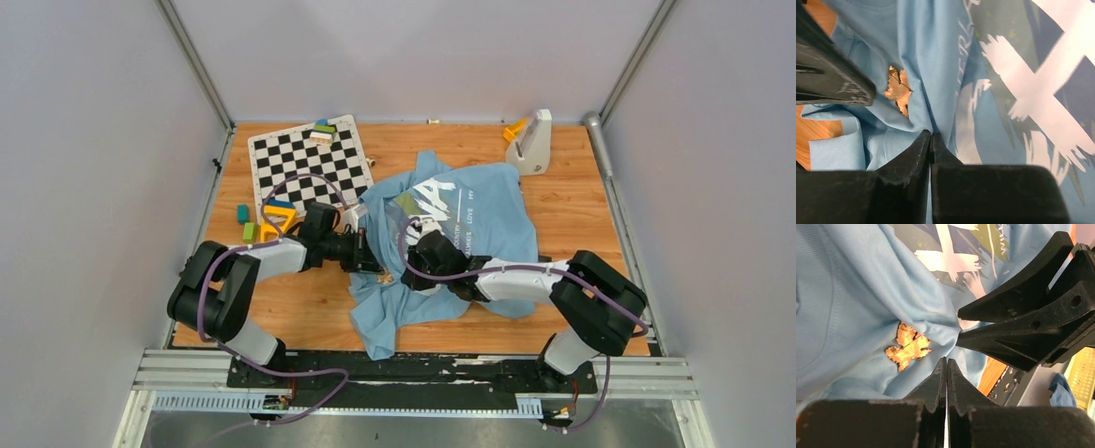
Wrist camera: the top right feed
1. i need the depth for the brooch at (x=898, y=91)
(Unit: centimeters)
About 17.3 centimeters.
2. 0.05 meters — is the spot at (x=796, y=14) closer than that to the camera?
no
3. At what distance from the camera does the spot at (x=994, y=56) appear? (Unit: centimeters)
About 14.2 centimeters from the camera.
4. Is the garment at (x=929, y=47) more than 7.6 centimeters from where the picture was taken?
yes
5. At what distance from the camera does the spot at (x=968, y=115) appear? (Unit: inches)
Approximately 6.2 inches.
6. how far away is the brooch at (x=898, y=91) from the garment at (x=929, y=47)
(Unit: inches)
The distance is about 2.2 inches.
